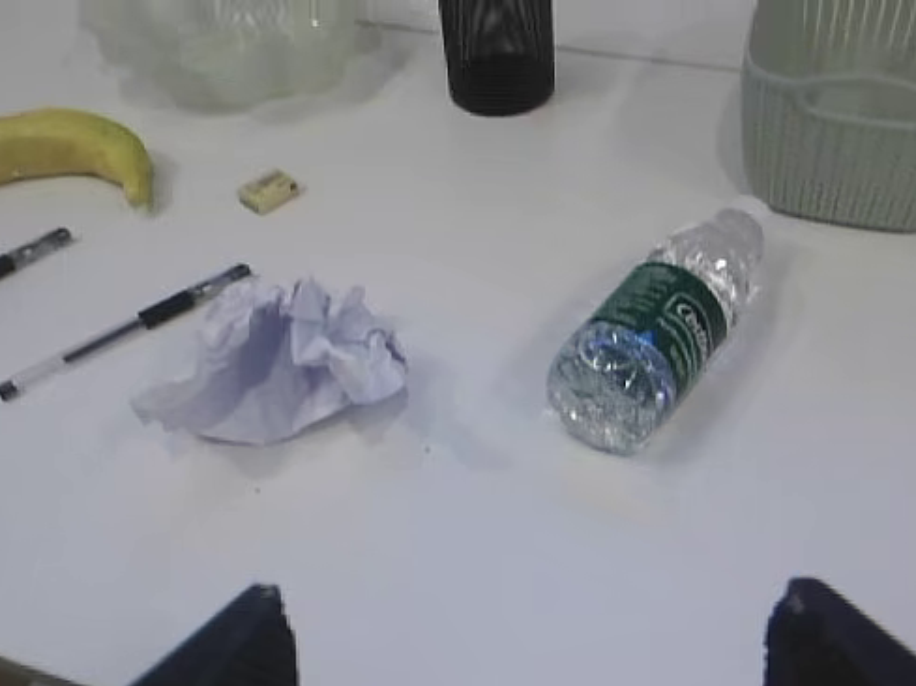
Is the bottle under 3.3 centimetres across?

no

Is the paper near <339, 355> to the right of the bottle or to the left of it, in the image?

left

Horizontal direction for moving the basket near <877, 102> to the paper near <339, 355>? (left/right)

left

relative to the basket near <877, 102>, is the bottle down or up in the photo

down

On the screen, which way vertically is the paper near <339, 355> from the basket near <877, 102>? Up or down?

down

